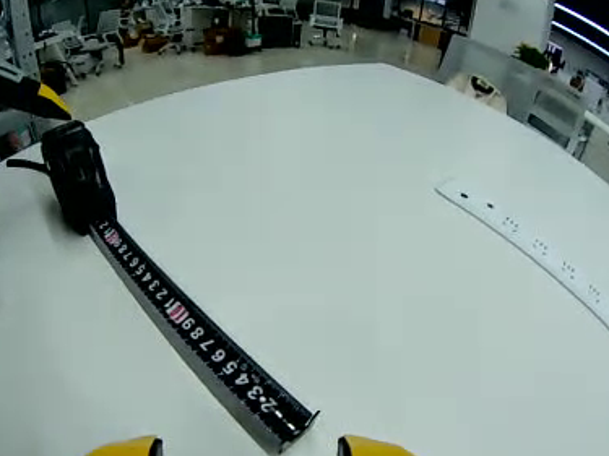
> Give the pixel coordinates of the blade.
(x=198, y=331)
